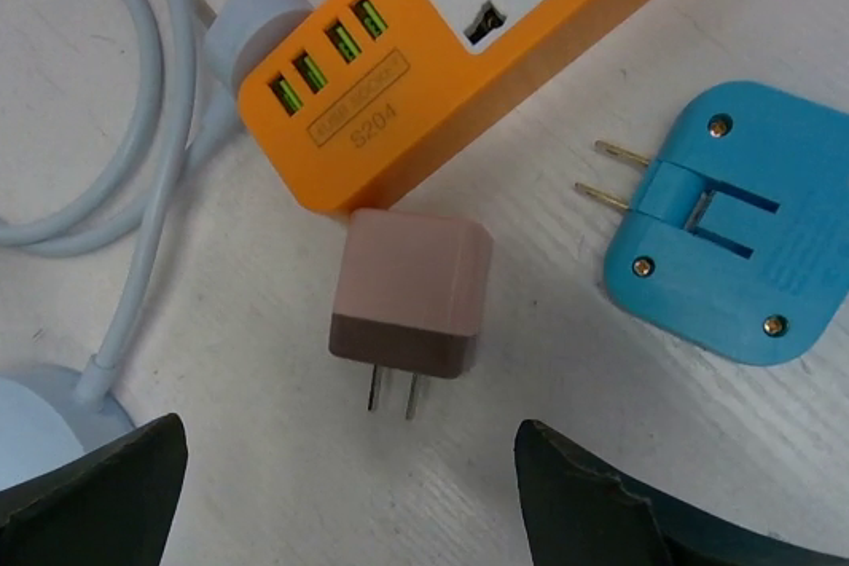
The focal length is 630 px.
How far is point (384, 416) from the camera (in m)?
0.211
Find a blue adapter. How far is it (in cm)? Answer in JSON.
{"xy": [735, 220], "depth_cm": 16.0}
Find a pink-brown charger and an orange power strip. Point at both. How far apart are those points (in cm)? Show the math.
Pink-brown charger: pixel (405, 308), depth ≈ 17.8 cm
Orange power strip: pixel (405, 86), depth ≈ 16.8 cm
Offset across the image ≈ 5.9 cm
Depth offset = 17.8 - 16.8 = 1.0 cm
Straight-line distance = √(offset across the image² + depth offset²) = √(5.9² + 1.0²) = 6.0 cm
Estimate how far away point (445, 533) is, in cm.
20.8
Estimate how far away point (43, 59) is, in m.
0.240
